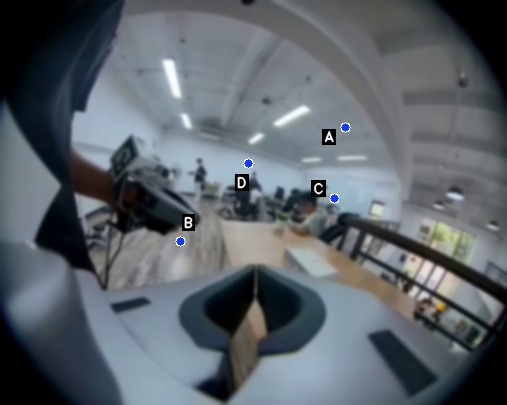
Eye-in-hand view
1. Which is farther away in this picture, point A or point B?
Point A.
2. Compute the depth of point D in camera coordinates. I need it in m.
5.73 m.
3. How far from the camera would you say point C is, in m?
5.04 m.
